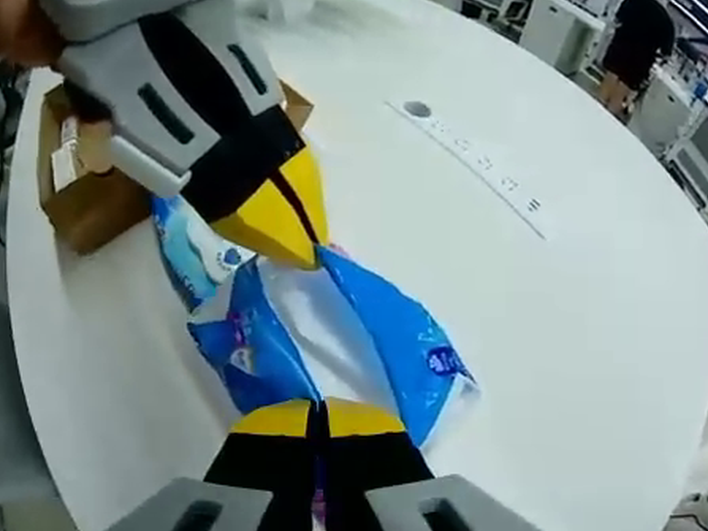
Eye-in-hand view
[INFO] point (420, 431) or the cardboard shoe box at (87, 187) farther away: the cardboard shoe box at (87, 187)
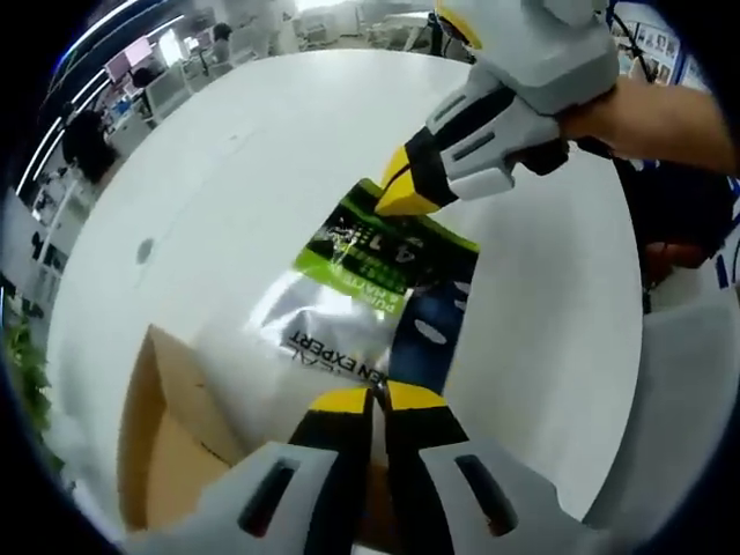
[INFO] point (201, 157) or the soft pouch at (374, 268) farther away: point (201, 157)
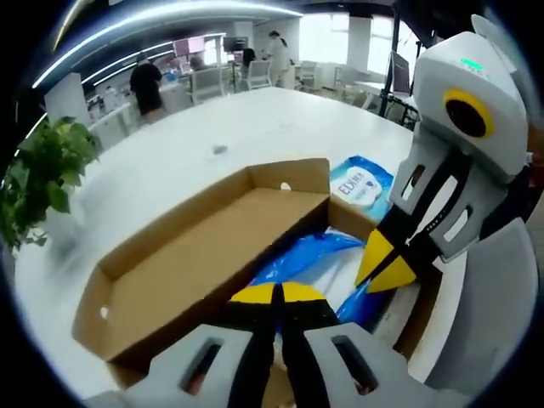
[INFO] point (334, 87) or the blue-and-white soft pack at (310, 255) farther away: point (334, 87)
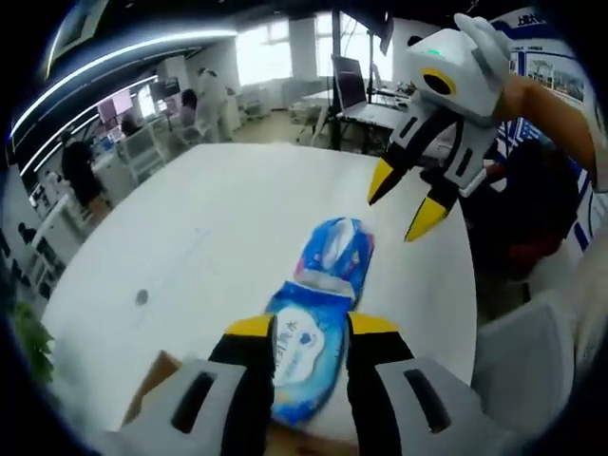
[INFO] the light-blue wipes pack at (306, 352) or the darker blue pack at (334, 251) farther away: the darker blue pack
